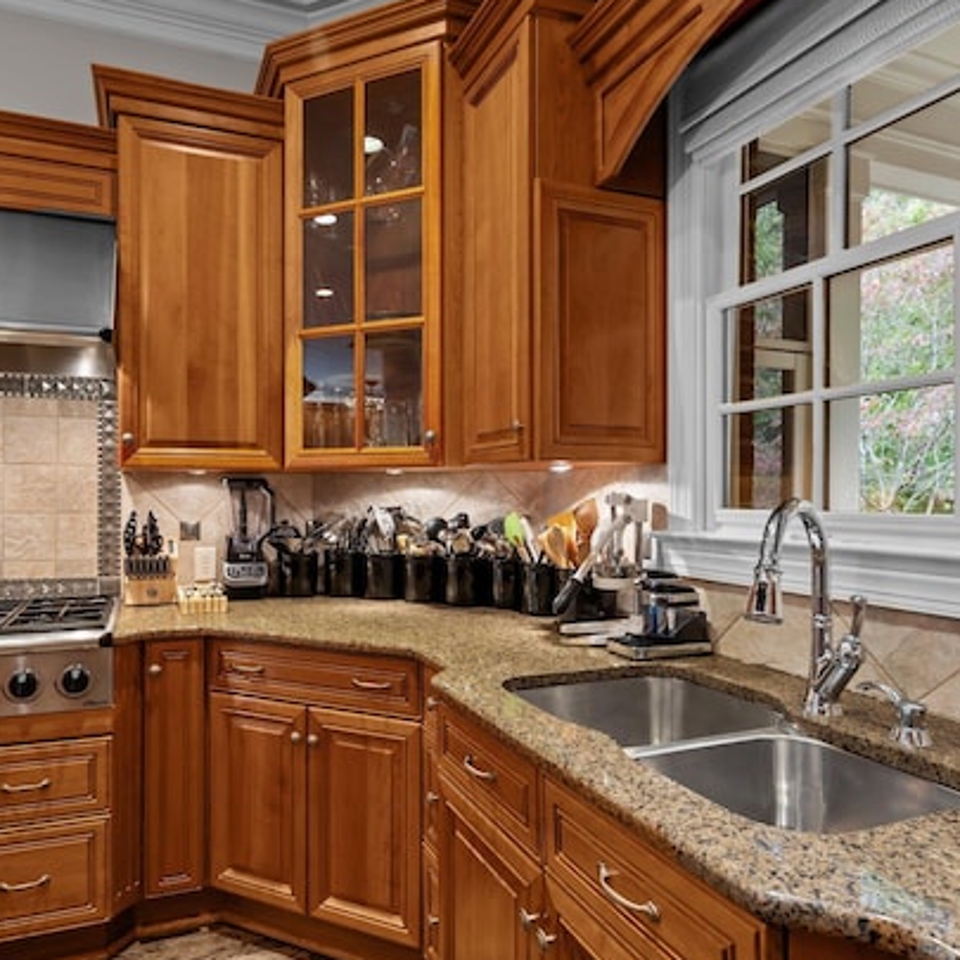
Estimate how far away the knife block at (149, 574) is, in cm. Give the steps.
Endpoints: (170, 543), (170, 603)
Actual size ≈ 20.6 cm
Size in pixels = 603 - 543 = 60 px
Focal length ≈ 750 px
Depth = focal length · actual size / size in pixels = 750 · 20.6 / 60 = 257.5 cm
